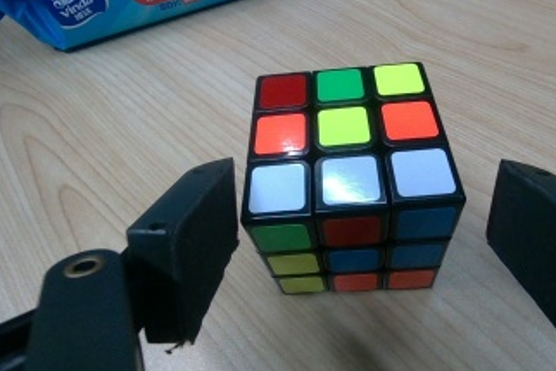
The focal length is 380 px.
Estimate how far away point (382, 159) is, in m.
0.09
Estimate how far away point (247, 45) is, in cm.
23.4
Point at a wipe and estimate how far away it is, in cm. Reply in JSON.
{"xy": [78, 0], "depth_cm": 21.8}
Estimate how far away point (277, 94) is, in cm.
10.2
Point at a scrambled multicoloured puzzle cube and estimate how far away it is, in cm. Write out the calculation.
Pixel: (354, 199)
Edges: (246, 183), (456, 174)
Size in pixels = √((456 − 246)² + (183 − 174)²) = 210 px
Real size ≈ 4.7 cm
Distance = focal length × real size ÷ size in pixels = 380 × 4.7 ÷ 210 = 8.5 cm
